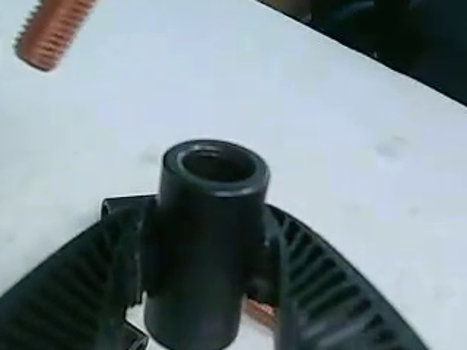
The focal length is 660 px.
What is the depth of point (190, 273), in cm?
12.1
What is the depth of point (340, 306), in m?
0.101
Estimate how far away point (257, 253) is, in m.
0.123
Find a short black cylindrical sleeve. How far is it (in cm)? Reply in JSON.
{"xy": [210, 257], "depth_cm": 11.9}
